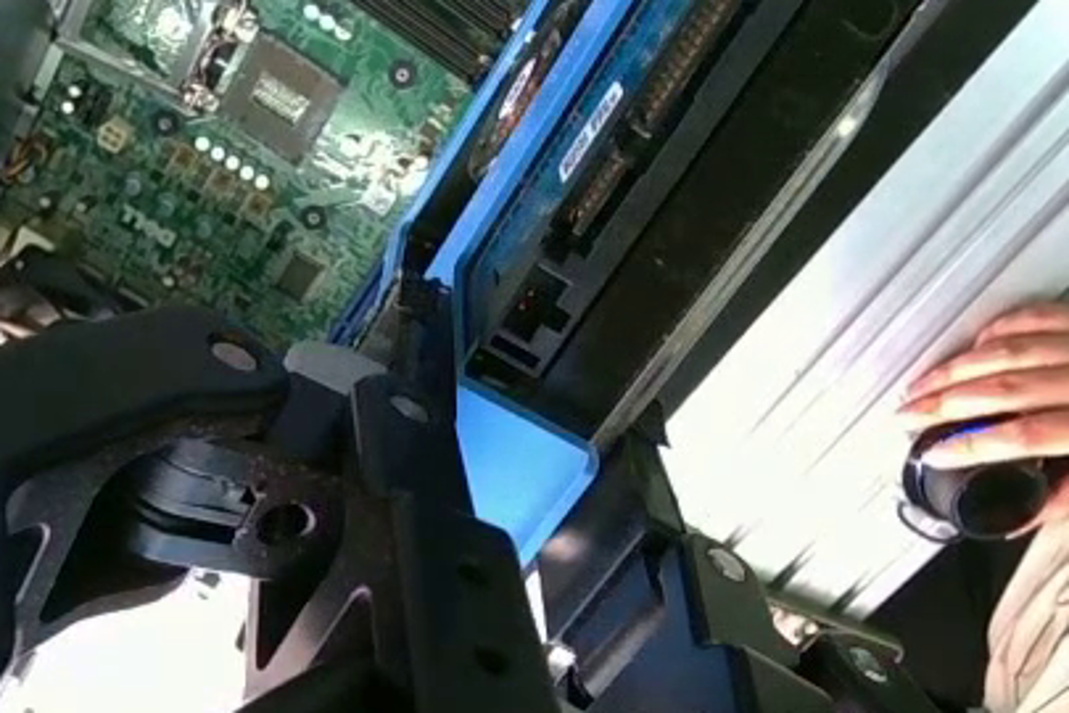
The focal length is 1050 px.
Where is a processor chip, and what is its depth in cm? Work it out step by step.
Position in the image: (283, 99)
Opposite edges: (241, 72), (322, 126)
Size in the image = √((322 - 241)² + (126 - 72)²) = 97 px
True size ≈ 4.0 cm
Distance from the camera = focal length · true size / size in the image = 1050 · 4.0 / 97 = 43.3 cm
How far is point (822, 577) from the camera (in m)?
0.58
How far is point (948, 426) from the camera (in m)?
0.50
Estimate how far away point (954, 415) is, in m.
0.50
